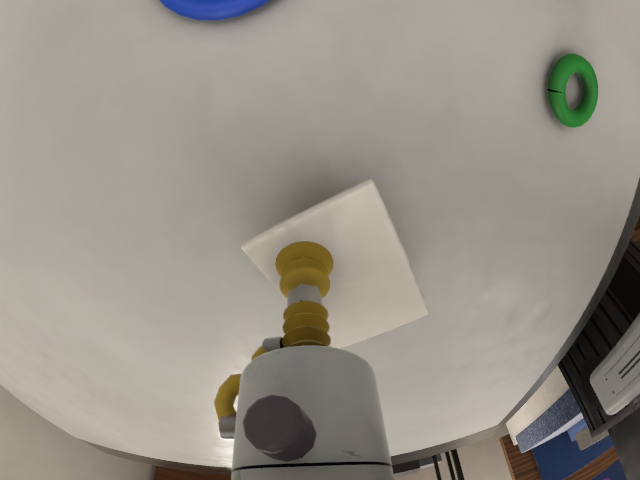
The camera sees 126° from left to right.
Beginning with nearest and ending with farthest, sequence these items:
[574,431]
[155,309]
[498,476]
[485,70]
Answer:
[485,70] < [155,309] < [574,431] < [498,476]

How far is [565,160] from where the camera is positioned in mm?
144

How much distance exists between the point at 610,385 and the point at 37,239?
0.701 metres

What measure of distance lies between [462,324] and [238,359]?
20.6cm

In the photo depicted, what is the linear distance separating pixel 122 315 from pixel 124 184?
13.1 cm

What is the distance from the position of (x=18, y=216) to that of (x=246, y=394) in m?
0.242

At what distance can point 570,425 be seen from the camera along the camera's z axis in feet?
4.240

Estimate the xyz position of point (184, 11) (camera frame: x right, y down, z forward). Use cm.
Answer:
(-5.7, -9.6, 8.6)

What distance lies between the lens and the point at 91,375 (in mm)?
281

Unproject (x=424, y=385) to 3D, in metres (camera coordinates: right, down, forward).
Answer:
(0.126, 0.175, 0.304)

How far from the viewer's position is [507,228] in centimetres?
17.4

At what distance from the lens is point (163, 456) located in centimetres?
57.2

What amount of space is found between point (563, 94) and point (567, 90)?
0.068ft

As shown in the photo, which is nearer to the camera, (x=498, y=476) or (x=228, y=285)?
(x=228, y=285)

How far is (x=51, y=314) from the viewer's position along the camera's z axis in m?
0.207

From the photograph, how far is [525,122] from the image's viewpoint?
0.130 meters

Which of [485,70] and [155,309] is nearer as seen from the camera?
[485,70]

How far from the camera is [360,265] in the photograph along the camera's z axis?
12.6 centimetres

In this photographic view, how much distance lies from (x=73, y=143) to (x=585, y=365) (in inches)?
30.65

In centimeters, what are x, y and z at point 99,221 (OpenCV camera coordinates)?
(-14.5, -1.2, 15.2)

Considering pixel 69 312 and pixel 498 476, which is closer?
pixel 69 312

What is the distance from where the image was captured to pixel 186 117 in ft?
0.406

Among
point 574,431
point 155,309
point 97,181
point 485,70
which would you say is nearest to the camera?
point 485,70
